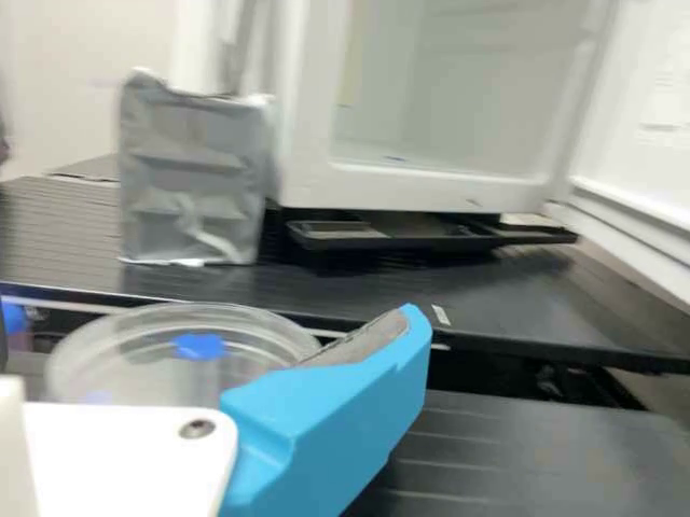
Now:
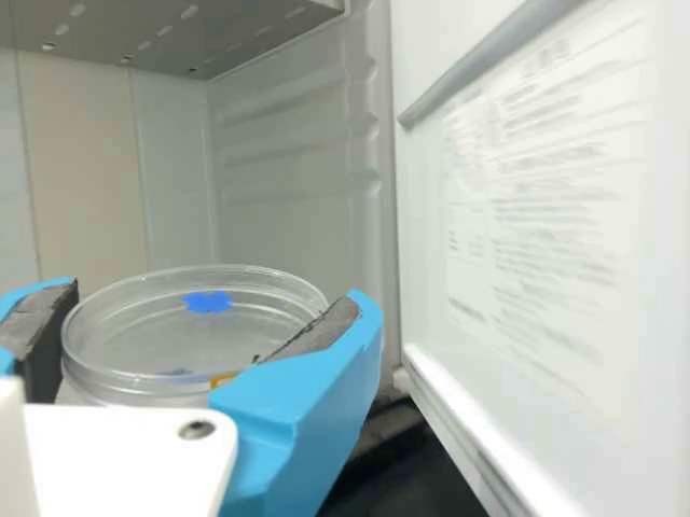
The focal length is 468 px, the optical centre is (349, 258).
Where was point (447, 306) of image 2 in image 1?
[637, 132]
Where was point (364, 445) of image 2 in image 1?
[523, 235]
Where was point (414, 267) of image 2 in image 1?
[606, 111]
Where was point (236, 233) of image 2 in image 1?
[428, 77]
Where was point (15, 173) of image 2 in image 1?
out of view
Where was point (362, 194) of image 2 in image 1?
[571, 49]
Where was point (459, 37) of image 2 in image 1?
out of view
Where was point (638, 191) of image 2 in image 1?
out of view
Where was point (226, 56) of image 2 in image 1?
out of view
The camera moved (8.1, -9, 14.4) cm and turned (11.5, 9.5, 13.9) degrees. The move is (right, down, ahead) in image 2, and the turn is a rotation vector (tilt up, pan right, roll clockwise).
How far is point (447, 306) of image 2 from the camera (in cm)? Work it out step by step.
In image 1: (637, 132)
Lens distortion: small
Corrected for the turn = (637, 132) rotated by (-11.5, -9.5, -13.9) degrees = (508, 185)
Parallax in y = 185 - 306 = -121 px
Pixels from centre = 185 - 258 = -73 px
Depth = (focal length * move down - pixels from centre * move ahead) / parallax = (468 * (-9) - (-73) * 14.4) / (-121) = (-4212 - (-1051.2)) / (-121) = -3160.8 / (-121) = 26.1 cm
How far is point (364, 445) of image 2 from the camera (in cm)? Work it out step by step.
In image 1: (523, 235)
Lens distortion: small
Corrected for the turn = (523, 235) rotated by (-11.5, -9.5, -13.9) degrees = (441, 297)
Parallax in y = 297 - 445 = -148 px
Pixels from centre = 297 - 258 = 39 px
Depth = (focal length * move down - pixels from centre * move ahead) / parallax = (468 * (-9) - 39 * 14.4) / (-148) = (-4212 - 561.6) / (-148) = -4773.6 / (-148) = 32.3 cm
